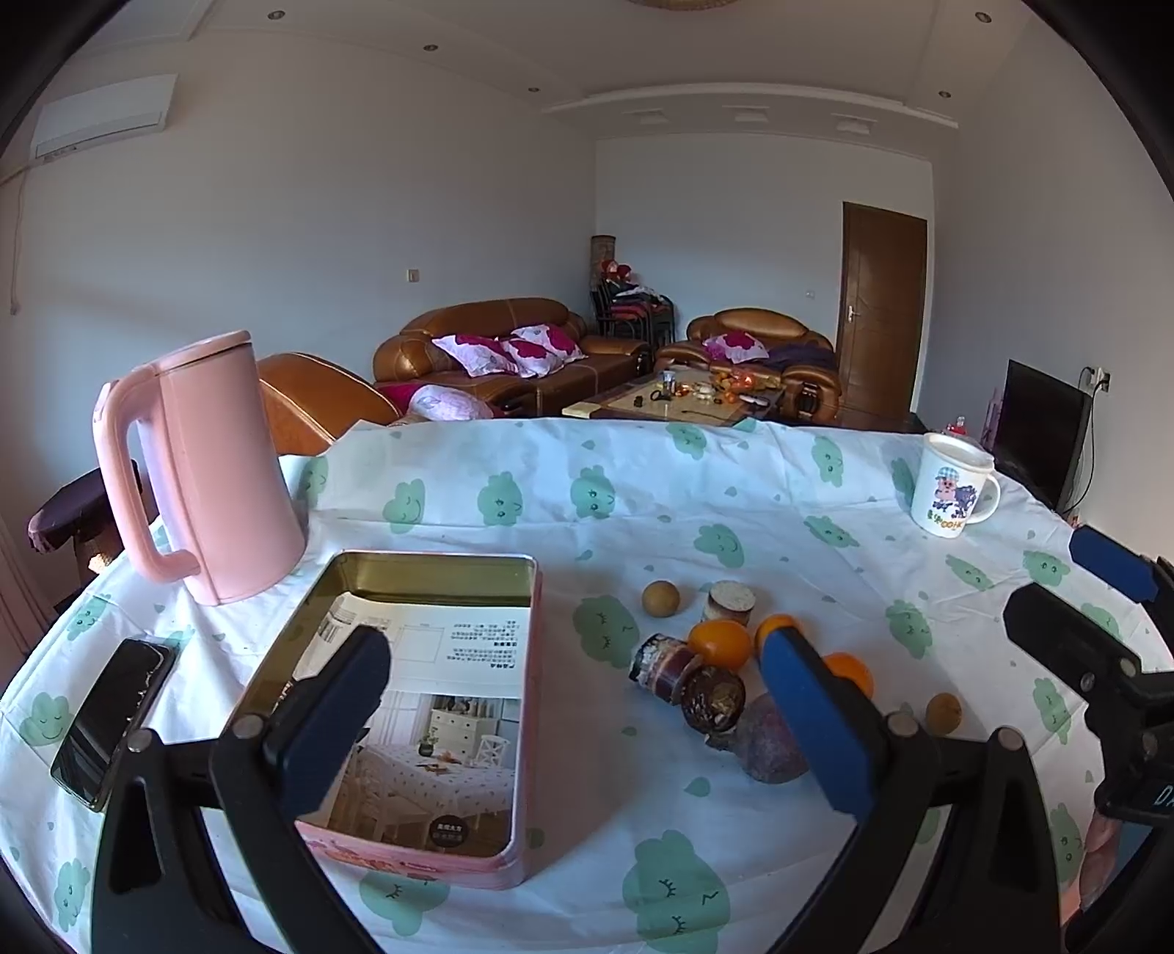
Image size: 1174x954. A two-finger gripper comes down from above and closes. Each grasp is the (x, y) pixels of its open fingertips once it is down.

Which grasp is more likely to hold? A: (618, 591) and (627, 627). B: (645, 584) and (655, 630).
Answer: B

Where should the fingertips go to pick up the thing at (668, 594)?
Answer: [[630, 608], [690, 601]]

